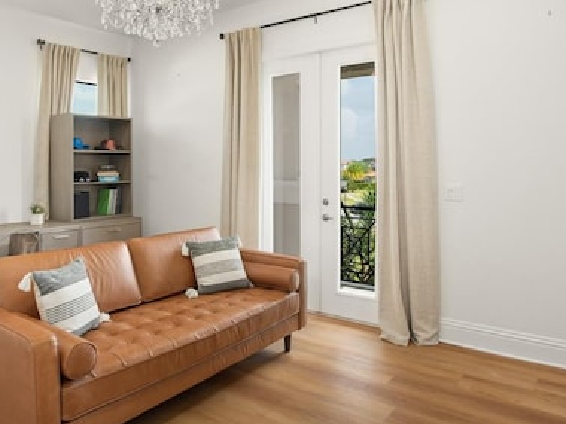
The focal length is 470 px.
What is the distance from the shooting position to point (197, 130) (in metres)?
5.16

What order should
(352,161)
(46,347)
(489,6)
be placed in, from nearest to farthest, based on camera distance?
(46,347)
(489,6)
(352,161)

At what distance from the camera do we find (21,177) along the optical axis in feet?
15.2

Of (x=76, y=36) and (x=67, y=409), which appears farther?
(x=76, y=36)

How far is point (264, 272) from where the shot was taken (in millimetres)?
3632

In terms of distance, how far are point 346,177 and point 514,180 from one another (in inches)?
50.7

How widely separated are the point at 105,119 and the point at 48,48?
99 centimetres

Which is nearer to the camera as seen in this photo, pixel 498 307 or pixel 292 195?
pixel 498 307

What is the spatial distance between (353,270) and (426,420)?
1.76m

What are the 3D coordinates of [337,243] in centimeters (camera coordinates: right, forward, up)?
(46, 441, -27)

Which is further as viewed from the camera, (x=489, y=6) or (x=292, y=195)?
(x=292, y=195)

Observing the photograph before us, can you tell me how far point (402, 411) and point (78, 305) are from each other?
188 cm

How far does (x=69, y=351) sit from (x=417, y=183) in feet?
9.29

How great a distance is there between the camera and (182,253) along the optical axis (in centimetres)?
354

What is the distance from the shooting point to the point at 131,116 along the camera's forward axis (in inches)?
221

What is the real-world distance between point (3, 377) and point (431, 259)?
3005 mm

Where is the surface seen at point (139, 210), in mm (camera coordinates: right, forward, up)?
(-1805, 5757, 18)

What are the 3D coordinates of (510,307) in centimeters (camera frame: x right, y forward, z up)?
(158, 371, -66)

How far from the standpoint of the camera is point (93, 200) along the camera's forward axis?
17.5ft

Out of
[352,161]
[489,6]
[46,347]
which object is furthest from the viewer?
[352,161]

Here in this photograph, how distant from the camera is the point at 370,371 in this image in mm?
3370

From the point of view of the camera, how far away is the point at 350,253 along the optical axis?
14.6 ft

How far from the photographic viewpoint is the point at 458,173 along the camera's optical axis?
3.80 metres
